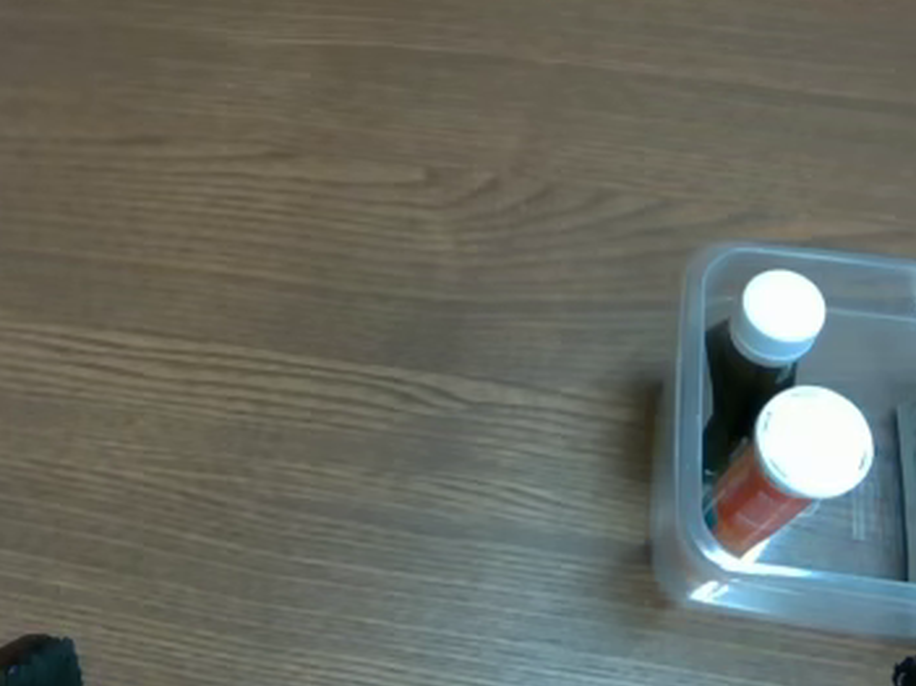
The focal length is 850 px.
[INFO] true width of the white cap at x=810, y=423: 34 millimeters
